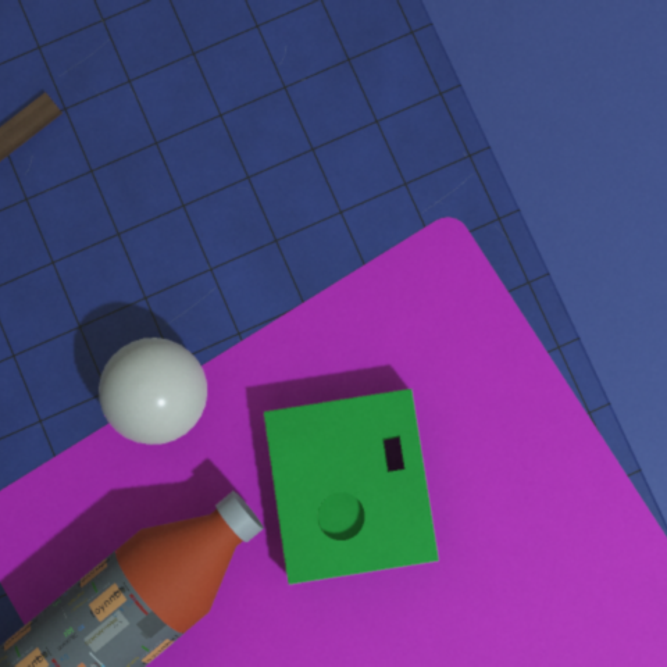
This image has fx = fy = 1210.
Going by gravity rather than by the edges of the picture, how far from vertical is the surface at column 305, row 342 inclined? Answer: about 90°
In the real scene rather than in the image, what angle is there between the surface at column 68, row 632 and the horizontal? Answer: about 18°
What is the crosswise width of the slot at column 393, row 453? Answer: about 0.011 m
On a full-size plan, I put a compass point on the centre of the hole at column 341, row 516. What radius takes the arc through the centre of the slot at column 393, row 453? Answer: about 0.051 m
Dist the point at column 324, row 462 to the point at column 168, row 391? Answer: about 0.106 m
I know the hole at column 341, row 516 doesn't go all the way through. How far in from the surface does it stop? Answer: about 0.009 m
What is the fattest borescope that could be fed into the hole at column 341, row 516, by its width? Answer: about 0.030 m
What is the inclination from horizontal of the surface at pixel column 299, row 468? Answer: about 0°
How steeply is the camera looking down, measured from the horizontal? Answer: about 82°
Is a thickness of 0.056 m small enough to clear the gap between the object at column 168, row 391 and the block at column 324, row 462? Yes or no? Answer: no
